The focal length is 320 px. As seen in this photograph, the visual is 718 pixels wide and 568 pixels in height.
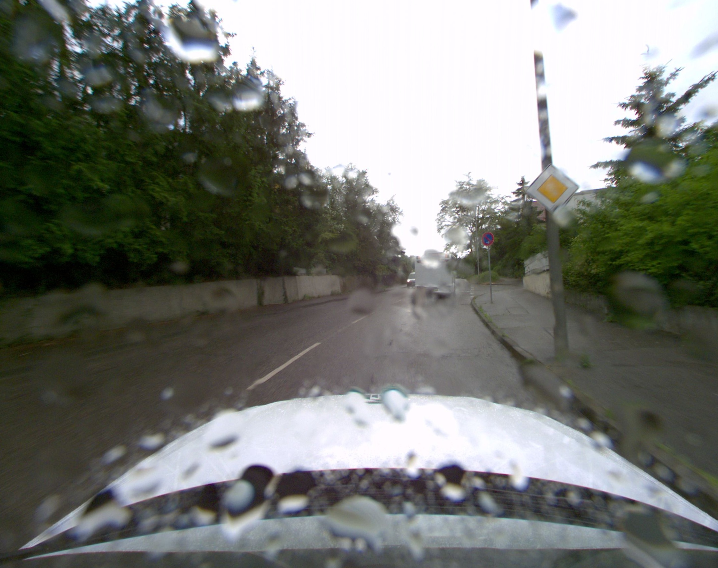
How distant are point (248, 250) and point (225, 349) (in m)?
7.98

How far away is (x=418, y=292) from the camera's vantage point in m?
19.1

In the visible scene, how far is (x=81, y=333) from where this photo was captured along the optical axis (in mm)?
8341

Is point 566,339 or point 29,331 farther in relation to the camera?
point 29,331

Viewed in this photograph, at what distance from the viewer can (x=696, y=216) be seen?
556 cm

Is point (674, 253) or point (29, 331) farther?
point (29, 331)

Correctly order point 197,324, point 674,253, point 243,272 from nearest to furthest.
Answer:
point 674,253 → point 197,324 → point 243,272

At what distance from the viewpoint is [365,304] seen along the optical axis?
1682 centimetres

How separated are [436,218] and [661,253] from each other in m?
45.9

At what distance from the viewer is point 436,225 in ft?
167

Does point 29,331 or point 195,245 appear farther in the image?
point 195,245

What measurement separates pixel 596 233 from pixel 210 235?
1120 centimetres

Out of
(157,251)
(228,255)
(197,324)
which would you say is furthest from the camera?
(228,255)

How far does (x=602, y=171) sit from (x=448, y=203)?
4781 cm

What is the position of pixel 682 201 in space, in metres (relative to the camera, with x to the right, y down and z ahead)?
(6.07, -1.53, 5.73)

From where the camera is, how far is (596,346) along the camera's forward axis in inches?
220

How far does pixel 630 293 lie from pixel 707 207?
2.28 meters

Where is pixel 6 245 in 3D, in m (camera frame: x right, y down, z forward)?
(-6.12, -0.68, 5.92)

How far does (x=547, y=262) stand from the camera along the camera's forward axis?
14.0 m

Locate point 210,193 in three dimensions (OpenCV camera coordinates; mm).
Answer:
(-5931, -3566, 13128)

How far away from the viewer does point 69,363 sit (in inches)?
242

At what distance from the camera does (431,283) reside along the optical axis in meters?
18.9

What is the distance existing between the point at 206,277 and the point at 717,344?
14.7 metres
